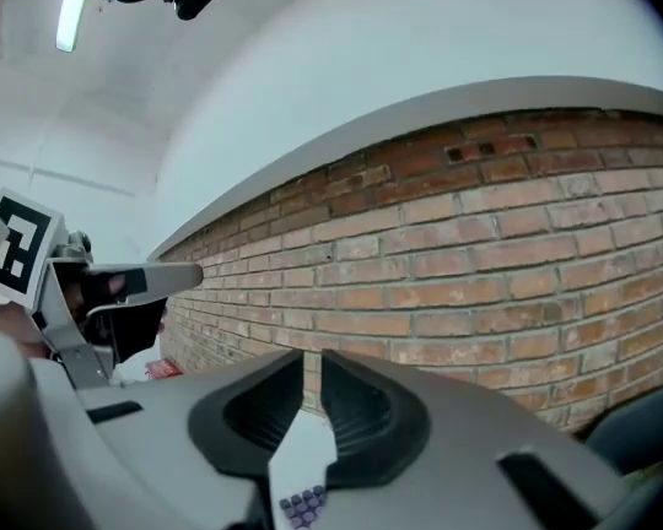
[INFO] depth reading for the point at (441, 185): 350 mm
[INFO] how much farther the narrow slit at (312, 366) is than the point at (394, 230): 66 mm
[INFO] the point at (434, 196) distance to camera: 357 mm
